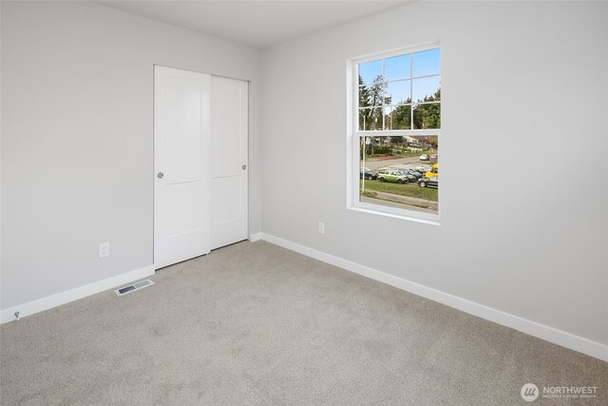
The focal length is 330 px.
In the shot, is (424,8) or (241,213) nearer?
(424,8)

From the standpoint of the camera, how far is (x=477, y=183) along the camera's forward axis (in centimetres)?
250

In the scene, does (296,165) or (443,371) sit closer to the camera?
(443,371)

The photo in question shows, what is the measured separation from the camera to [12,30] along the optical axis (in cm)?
236

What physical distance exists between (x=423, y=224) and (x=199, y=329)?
1983 millimetres

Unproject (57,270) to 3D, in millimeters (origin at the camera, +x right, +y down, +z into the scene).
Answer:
(-2028, 555, 2701)

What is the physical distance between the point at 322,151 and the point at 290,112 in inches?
27.9

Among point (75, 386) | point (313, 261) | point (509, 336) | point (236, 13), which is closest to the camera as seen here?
point (75, 386)

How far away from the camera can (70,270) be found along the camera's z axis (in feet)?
9.11

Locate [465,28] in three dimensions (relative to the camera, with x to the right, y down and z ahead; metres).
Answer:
(1.21, -1.31, 2.47)

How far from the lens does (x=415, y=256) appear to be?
2.92 m

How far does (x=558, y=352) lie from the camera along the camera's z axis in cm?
212

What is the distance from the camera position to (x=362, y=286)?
3.08 m

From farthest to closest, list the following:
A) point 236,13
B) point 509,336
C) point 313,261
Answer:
point 313,261
point 236,13
point 509,336

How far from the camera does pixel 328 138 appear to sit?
11.5ft

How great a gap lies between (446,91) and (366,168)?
1.07 metres

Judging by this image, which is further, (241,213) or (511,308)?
(241,213)

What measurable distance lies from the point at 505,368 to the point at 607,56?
6.35 ft

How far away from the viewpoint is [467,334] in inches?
91.0

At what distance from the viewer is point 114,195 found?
3.00 meters

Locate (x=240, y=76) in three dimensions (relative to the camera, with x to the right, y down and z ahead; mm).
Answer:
(-771, -1542, 4008)

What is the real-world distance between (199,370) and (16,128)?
2.19 meters

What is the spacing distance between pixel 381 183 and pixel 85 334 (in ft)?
9.04
